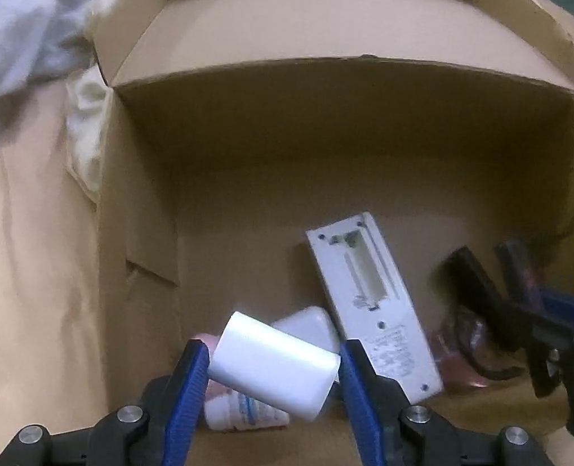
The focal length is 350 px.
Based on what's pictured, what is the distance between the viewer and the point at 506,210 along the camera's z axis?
0.241m

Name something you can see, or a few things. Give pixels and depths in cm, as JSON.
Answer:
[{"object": "open cardboard box", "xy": [142, 189], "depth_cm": 17.5}, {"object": "white remote control", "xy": [370, 302], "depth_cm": 19.6}]

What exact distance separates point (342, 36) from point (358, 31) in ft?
0.047

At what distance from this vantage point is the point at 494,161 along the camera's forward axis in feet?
0.827

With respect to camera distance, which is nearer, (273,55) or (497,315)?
(273,55)

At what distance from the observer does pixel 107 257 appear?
12.9 cm

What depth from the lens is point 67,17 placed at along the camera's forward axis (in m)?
0.349

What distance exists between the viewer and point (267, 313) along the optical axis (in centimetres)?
21.7

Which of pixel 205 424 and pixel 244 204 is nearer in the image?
pixel 205 424

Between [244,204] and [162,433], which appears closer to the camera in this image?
[162,433]

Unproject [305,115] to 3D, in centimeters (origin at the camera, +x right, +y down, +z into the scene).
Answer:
(1.1, -6.7, 19.0)

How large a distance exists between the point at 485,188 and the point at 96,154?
312 mm

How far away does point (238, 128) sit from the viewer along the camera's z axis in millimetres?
194

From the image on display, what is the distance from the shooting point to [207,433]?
6.97 inches

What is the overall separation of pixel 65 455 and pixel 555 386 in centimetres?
19.1

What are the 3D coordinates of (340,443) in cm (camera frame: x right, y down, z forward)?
(2.8, 10.5, 15.0)

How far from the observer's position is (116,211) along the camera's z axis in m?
0.141

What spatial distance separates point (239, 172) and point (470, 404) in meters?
0.221
